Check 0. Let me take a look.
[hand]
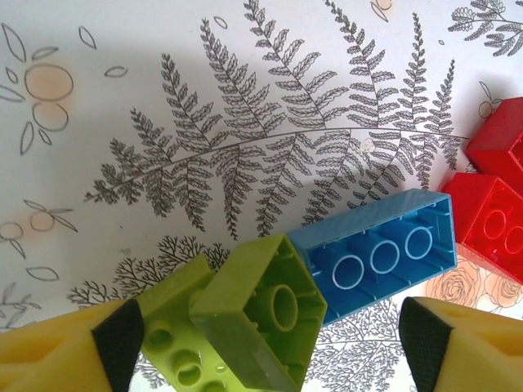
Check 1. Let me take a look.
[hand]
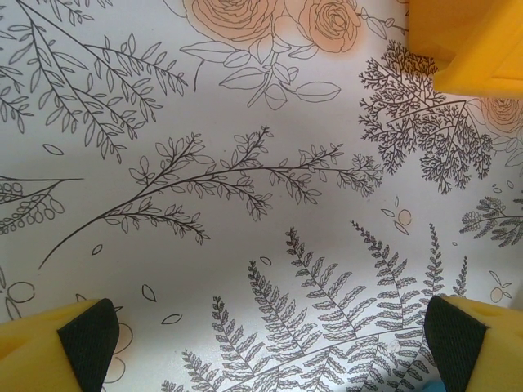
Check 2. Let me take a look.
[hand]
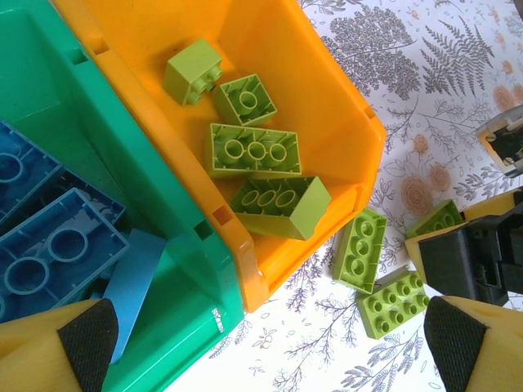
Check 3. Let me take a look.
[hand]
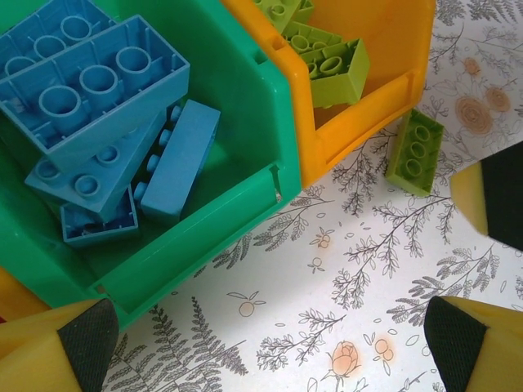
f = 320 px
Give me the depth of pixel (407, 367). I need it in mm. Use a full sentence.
Judging by eye, pixel (407, 367) is 193 mm from the camera.

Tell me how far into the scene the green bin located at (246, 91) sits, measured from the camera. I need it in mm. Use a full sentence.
From the lens, the green bin located at (246, 91) is about 146 mm away.

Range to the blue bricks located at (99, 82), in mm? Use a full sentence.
The distance from the camera to the blue bricks located at (99, 82) is 124 mm.

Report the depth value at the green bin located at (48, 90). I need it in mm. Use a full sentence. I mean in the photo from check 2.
The z-distance from the camera to the green bin located at (48, 90) is 181 mm.

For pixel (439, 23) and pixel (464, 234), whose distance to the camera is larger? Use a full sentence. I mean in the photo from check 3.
Between pixel (439, 23) and pixel (464, 234), the greater distance from the camera belongs to pixel (439, 23).

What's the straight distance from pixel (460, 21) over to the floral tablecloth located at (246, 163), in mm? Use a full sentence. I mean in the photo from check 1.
Pixel (460, 21) and the floral tablecloth located at (246, 163) are 92 mm apart.

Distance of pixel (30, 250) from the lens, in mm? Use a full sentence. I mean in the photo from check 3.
Looking through the camera, pixel (30, 250) is about 98 mm away.

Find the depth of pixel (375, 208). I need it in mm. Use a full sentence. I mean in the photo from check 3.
Pixel (375, 208) appears at a camera distance of 222 mm.

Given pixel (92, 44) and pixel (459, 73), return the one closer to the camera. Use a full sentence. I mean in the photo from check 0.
Comparing how far pixel (92, 44) and pixel (459, 73) are from the camera, the nearer is pixel (92, 44).

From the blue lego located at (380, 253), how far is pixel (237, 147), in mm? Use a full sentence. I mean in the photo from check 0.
In the real scene, the blue lego located at (380, 253) and pixel (237, 147) are separated by 69 mm, point to point.

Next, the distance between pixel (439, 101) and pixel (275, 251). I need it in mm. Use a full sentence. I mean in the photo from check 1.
The estimated distance from pixel (275, 251) to pixel (439, 101) is 106 mm.

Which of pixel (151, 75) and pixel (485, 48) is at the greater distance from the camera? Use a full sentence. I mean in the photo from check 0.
Of the two, pixel (151, 75) and pixel (485, 48), the farther is pixel (485, 48).

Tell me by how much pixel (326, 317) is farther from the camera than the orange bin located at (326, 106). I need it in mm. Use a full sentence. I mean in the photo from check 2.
Pixel (326, 317) sits deeper in the scene than the orange bin located at (326, 106), by 35 mm.

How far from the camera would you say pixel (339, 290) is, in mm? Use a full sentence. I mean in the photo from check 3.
Looking through the camera, pixel (339, 290) is about 197 mm away.

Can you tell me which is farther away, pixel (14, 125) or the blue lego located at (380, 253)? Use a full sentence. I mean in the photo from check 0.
Measured from the camera, the farther of pixel (14, 125) and the blue lego located at (380, 253) is the blue lego located at (380, 253).

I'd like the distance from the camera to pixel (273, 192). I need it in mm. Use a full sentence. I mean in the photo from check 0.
The depth of pixel (273, 192) is 124 mm.

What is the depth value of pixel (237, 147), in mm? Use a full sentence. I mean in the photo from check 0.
From the lens, pixel (237, 147) is about 118 mm away.

